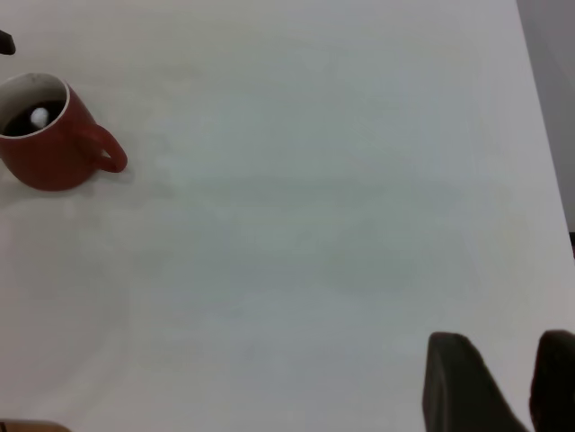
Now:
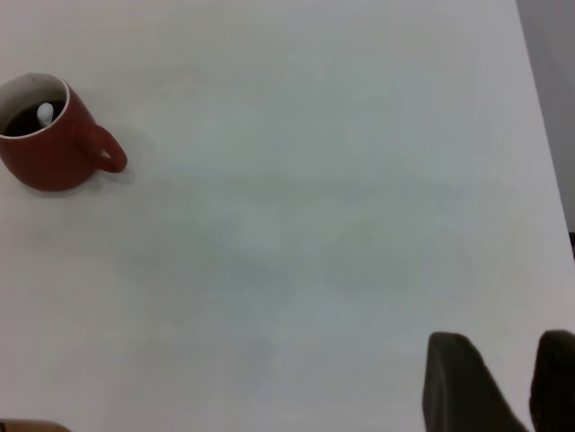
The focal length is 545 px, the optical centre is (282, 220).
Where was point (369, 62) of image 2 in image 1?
[369, 61]
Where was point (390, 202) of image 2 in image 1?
[390, 202]
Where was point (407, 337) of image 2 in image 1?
[407, 338]
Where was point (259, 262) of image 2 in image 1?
[259, 262]
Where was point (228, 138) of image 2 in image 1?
[228, 137]
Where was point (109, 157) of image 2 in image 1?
[109, 156]
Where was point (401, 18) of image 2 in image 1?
[401, 17]
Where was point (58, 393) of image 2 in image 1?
[59, 393]
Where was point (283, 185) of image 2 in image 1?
[283, 185]
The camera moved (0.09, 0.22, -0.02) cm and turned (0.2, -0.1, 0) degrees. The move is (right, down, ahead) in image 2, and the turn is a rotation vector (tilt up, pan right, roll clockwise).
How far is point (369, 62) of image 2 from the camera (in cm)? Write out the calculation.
Match in image 1: (369, 61)
Lens distortion: small
Without the rotation = (369, 61) rotated by (-0.2, 0.1, 0) degrees = (370, 63)
Shift in x = 370 - 369 = 1 px, too small to triangulate
Depth by eye ≈ 65.1 cm
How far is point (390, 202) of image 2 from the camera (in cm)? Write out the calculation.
Match in image 1: (390, 202)
Lens distortion: small
Without the rotation = (390, 202) rotated by (-0.2, 0.1, 0) degrees = (391, 204)
Shift in y = 204 - 202 = 2 px, too small to triangulate
Depth by eye ≈ 55.8 cm
